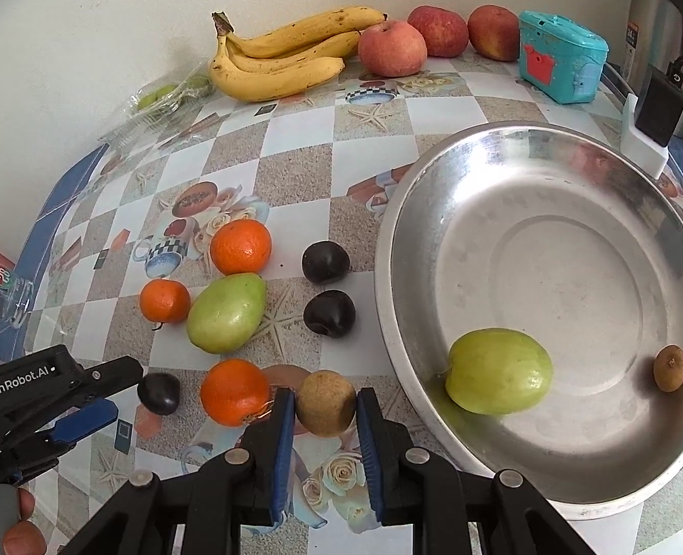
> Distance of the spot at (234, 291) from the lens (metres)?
0.163
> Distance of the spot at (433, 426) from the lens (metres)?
0.110
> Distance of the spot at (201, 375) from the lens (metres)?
0.179
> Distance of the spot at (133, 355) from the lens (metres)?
0.200
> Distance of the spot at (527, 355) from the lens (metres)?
0.111
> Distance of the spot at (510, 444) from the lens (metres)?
0.118
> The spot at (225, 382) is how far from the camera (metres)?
0.139
